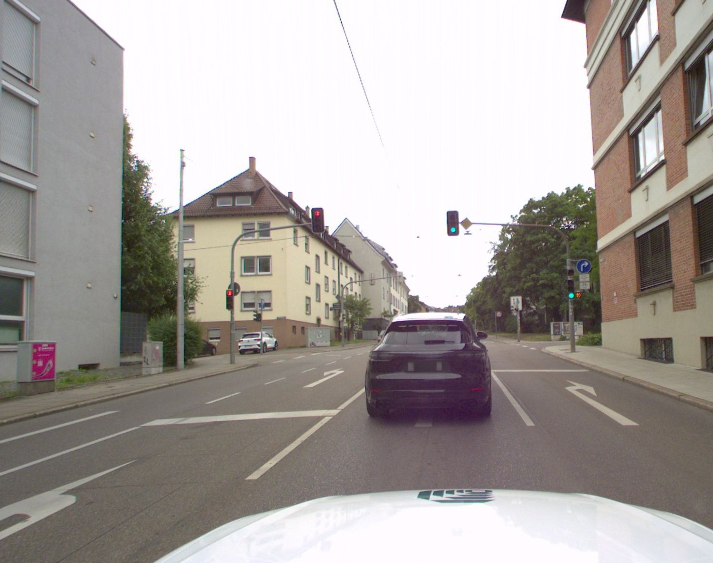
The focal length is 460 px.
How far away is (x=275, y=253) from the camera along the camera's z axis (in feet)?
132

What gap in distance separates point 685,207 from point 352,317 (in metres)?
43.9

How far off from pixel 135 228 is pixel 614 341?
20505mm

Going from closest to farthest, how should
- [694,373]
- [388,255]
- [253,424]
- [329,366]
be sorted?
1. [253,424]
2. [694,373]
3. [329,366]
4. [388,255]

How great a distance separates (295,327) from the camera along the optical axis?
41.3m

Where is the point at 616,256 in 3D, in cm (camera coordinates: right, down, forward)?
(1008, -102, 1631)

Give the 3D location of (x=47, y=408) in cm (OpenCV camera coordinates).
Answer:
(-629, 268, 1097)

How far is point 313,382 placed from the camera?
12.5m

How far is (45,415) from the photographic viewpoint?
1052cm

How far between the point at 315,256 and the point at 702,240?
130 ft

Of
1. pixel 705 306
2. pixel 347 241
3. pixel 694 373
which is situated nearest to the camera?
pixel 694 373

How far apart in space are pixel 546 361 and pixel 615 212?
20.9ft

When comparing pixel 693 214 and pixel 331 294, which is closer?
pixel 693 214

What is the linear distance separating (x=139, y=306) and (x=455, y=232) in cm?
1399

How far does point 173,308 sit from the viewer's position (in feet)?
76.9

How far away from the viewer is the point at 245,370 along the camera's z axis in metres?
18.6

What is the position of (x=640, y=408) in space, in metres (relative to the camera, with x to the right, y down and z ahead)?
(4.74, 2.09, 6.78)

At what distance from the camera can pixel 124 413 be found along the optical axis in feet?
32.2

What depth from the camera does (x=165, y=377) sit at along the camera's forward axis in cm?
1624

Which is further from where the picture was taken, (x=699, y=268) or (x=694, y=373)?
(x=699, y=268)

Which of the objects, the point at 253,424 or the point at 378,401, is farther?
the point at 253,424

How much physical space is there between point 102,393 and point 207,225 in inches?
1190

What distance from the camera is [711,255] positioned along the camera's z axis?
1004cm
